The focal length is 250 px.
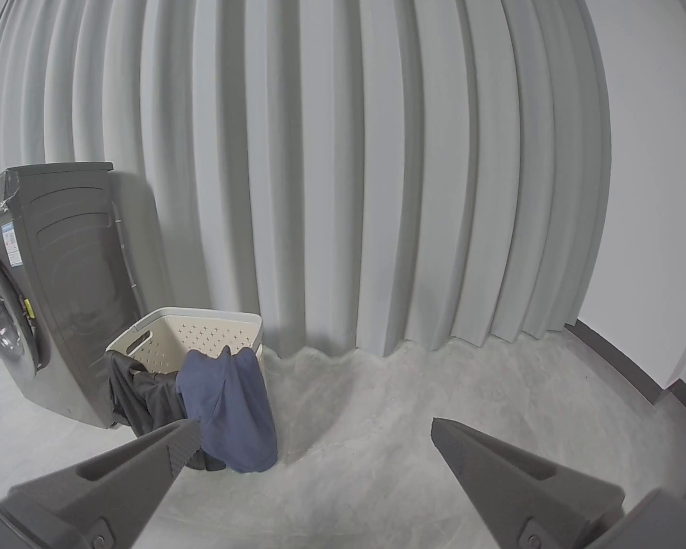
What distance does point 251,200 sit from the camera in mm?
829

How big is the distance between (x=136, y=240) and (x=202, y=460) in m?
0.810

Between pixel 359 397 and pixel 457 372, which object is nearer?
pixel 359 397

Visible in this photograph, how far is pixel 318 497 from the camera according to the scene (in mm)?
469

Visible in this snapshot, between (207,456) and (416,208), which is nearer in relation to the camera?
(207,456)

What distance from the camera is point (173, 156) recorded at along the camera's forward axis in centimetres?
70.5

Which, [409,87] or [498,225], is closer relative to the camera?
[409,87]

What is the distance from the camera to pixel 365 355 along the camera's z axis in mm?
1040

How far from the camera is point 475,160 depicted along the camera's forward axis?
81.0cm

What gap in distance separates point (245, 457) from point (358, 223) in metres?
0.768

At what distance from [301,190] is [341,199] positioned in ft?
0.494

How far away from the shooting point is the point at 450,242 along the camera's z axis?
0.896m

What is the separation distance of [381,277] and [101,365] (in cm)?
101.2

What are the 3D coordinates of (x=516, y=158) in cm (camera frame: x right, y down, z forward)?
(66.2, -44.2, 81.0)

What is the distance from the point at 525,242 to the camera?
3.149 feet

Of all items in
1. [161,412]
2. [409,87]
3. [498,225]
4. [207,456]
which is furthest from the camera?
[498,225]

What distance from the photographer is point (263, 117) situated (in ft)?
2.254

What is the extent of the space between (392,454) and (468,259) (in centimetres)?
78.5

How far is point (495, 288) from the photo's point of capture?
38.07 inches

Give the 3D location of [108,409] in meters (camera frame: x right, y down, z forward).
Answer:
(-0.760, 0.437, 0.524)

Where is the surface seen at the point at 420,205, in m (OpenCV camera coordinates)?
(0.292, -0.260, 0.912)

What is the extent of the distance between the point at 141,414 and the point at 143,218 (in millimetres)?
718

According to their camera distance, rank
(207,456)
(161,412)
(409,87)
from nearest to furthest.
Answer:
(161,412) < (207,456) < (409,87)
